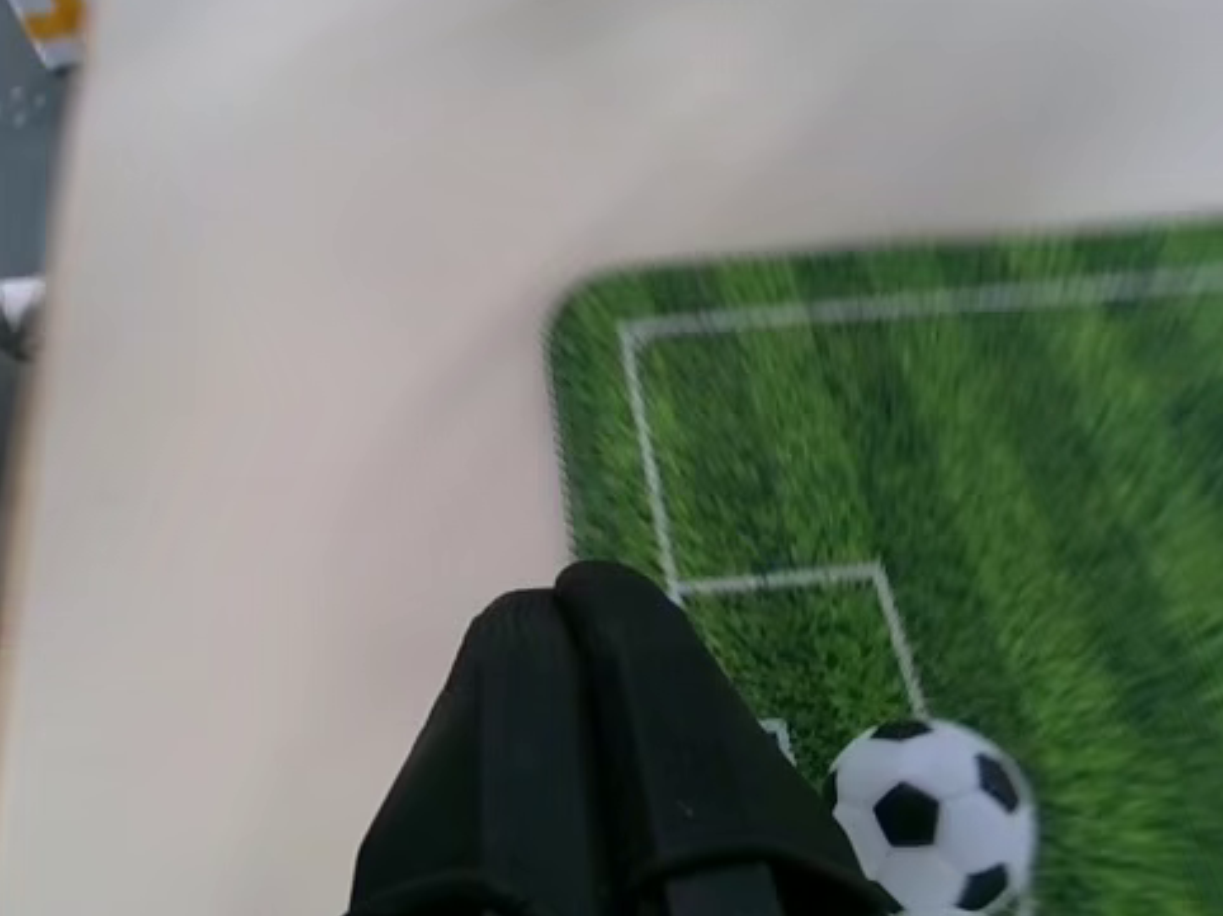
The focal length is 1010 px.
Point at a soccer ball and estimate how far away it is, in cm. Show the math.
Pixel: (929, 800)
Edge pixels: (889, 725), (990, 909)
Apparent size = sqrt((990 - 889)^2 + (909 - 725)^2) = 210 px
True size: about 2.2 cm
Depth = focal length * true size / apparent size = 1010 * 2.2 / 210 = 10.6 cm
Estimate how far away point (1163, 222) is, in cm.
17.2
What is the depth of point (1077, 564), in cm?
14.0
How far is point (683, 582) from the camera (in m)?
0.141
